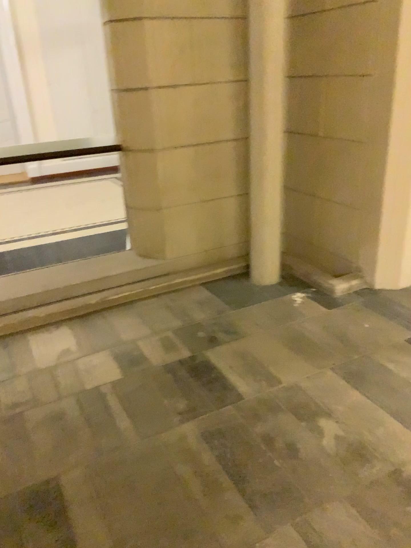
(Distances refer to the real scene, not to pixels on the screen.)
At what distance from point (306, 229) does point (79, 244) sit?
2.06m

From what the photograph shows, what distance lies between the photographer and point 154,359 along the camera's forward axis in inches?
95.5

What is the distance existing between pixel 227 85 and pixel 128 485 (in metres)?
2.59

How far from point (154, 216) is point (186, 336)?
3.46ft

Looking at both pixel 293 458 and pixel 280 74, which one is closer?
pixel 293 458

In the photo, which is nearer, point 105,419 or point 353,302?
point 105,419

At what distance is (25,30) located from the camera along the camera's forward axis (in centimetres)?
285

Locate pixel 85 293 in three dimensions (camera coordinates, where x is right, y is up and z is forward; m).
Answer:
(-0.79, -0.17, 3.04)

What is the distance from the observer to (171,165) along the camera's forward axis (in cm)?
318

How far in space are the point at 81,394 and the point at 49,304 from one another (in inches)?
37.1

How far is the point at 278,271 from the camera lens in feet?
11.2

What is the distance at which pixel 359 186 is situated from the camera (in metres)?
2.97

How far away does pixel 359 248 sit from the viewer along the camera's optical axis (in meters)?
3.08

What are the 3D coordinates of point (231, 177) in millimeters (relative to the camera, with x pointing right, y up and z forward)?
(200, 679, 3426)

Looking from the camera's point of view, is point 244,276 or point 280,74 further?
point 244,276

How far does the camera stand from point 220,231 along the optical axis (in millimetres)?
3529

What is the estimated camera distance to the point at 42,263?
12.5 ft

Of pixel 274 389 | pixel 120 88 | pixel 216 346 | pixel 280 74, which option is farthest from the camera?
pixel 120 88

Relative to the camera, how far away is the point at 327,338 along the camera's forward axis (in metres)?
2.52

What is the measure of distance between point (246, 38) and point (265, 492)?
9.08 ft

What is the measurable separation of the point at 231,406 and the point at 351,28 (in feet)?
7.69

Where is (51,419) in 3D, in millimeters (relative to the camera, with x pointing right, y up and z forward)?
(-679, -672, 2020)

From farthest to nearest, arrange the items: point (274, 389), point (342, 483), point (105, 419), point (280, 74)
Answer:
point (280, 74) → point (274, 389) → point (105, 419) → point (342, 483)
